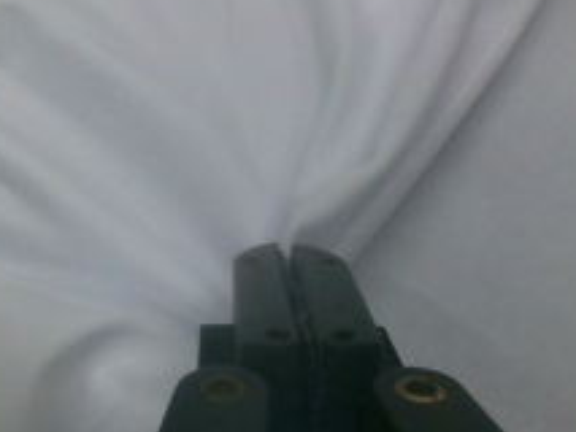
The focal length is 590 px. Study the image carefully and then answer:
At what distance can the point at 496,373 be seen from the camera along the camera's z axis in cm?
11.6

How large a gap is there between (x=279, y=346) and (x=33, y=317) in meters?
0.068

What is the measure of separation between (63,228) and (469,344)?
9.1 cm

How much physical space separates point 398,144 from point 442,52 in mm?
29

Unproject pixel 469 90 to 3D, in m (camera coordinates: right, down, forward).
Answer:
(0.042, -0.029, 0.146)

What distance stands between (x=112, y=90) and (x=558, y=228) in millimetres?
112

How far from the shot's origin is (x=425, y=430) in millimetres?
63

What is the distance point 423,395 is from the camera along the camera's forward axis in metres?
0.072

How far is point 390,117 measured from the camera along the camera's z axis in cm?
13.3

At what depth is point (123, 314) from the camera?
0.394ft

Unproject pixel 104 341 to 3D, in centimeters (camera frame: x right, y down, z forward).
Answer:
(-3.8, 2.6, 11.5)

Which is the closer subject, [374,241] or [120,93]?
[374,241]

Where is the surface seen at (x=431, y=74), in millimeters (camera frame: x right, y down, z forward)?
(32, -32, 139)

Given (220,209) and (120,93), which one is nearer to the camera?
(220,209)

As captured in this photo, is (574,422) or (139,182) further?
(139,182)

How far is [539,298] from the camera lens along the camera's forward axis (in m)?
0.131

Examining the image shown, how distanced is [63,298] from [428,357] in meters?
0.076

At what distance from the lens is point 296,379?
3.03 inches

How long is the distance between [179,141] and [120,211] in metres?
0.022

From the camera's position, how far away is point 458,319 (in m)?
0.117

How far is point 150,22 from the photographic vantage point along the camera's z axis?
16.3 cm
